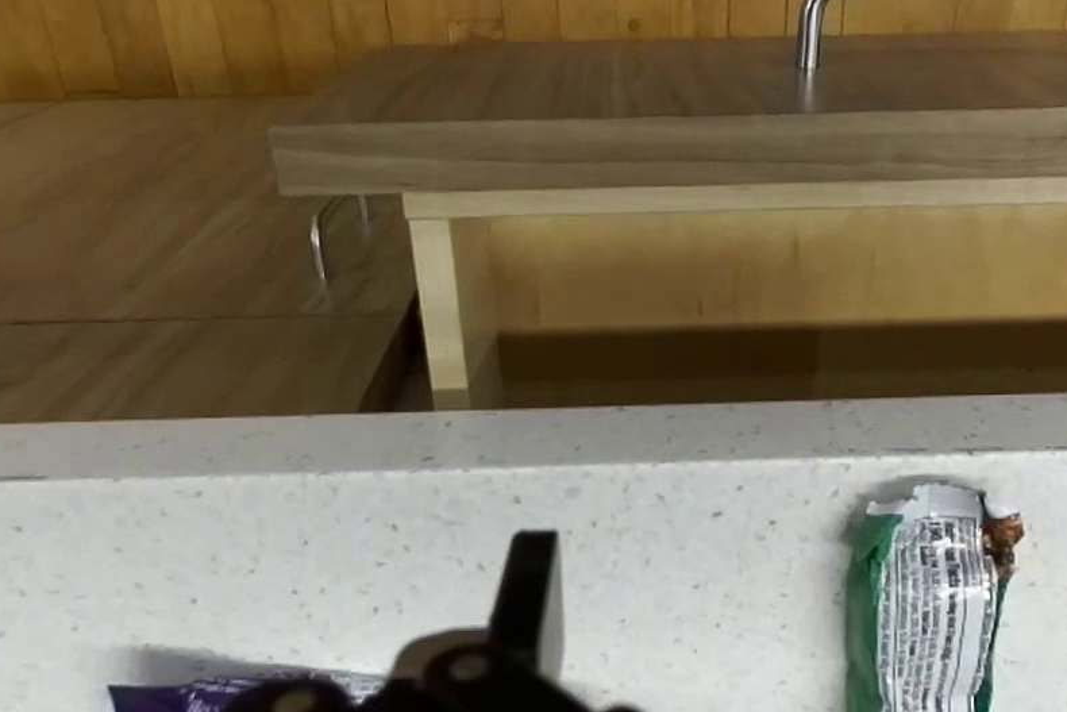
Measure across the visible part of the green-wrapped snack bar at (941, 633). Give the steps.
Actual span ≈ 4.2 cm
Edge pixels: (846, 621), (994, 640)
Span in pixels = √((994 - 846)² + (640 - 621)²) = 149 px
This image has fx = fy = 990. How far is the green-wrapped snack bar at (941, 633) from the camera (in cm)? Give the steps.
Depth = focal length × actual span / span in pixels = 990 × 4.2 / 149 = 27.9 cm
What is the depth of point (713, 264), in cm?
41.2
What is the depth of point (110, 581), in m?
0.296
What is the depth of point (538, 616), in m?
0.129
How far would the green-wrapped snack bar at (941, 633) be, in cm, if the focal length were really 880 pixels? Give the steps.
Depth = focal length × actual span / span in pixels = 880 × 4.2 / 149 = 24.8 cm
